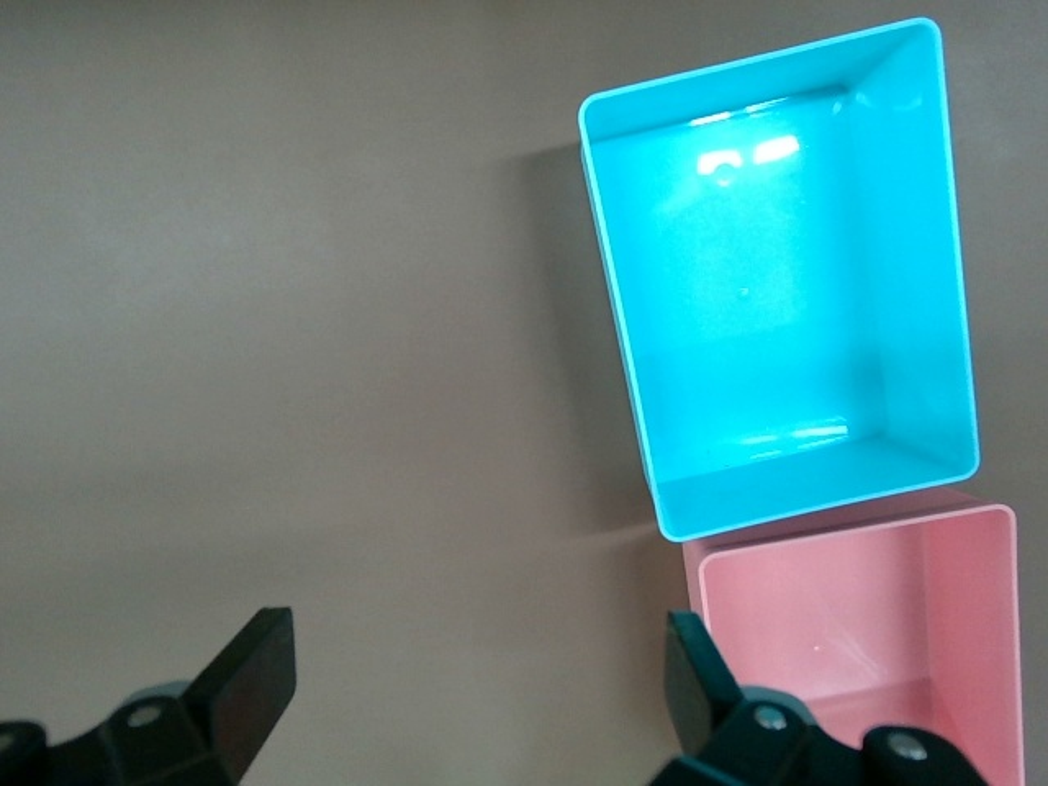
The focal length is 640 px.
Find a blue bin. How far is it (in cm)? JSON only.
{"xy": [773, 197], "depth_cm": 52.0}
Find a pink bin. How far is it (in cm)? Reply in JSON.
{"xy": [871, 609], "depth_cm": 58.7}
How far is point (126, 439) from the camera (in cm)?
55.0
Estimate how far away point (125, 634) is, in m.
0.585
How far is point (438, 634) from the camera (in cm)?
59.0
